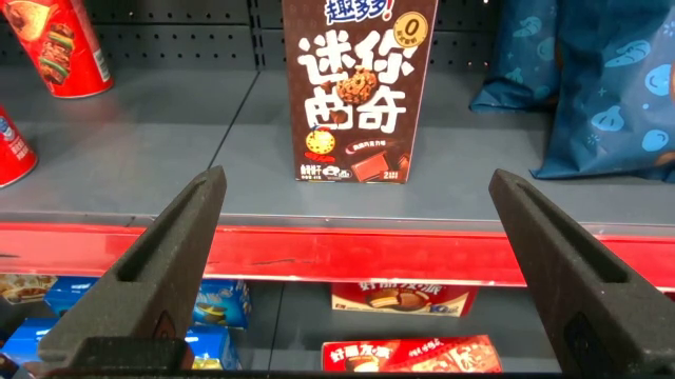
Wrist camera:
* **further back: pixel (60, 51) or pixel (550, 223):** Pixel (60, 51).
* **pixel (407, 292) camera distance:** 0.59 m.
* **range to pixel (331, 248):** 0.25 m.
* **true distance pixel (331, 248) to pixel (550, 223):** 0.17 m.
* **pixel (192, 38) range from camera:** 0.46 m.
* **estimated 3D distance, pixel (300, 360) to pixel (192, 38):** 0.52 m.
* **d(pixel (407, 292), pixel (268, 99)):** 0.40 m.
